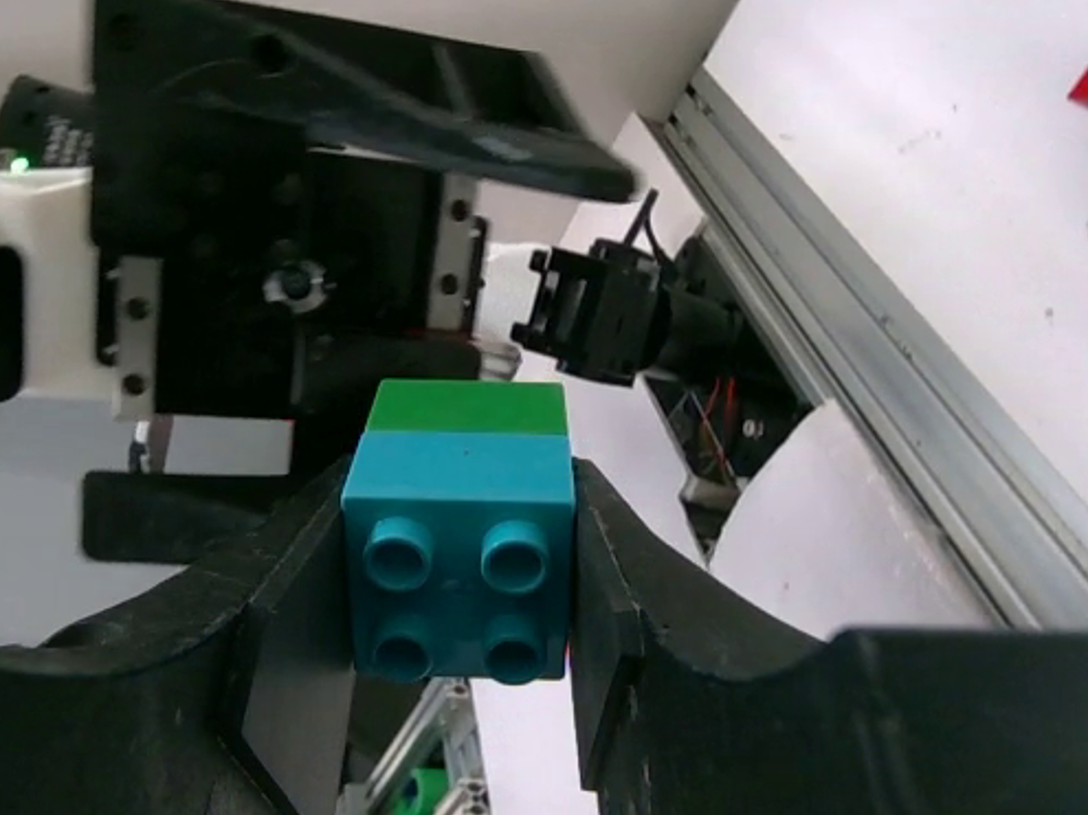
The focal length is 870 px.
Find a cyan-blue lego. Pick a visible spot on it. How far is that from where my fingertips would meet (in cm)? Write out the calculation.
Where the fingertips would meet: at (466, 474), depth ≈ 14.9 cm
Cyan-blue lego: at (460, 517), depth ≈ 11.4 cm
Ahead = object depth − fingertip depth = 11.4 − 14.9 = -3.5 cm
Right of the fingertips ≈ 0.1 cm
Down from the fingertips ≈ 0.1 cm
Distance = √(ahead² + right² + down²) = √((-3.5)² + 0.1² + 0.1²) = 3.5 cm
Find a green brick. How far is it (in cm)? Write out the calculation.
Pixel: (409, 403)
Edge pixels: (375, 404), (564, 409)
Apparent size = √((564 − 375)² + (409 − 404)²) = 189 px
Real size ≈ 3.0 cm
Distance from the camera = focal length × real size / apparent size = 870 × 3.0 / 189 = 13.8 cm
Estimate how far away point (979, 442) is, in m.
0.414
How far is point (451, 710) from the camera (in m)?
0.856
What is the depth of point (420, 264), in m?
0.233
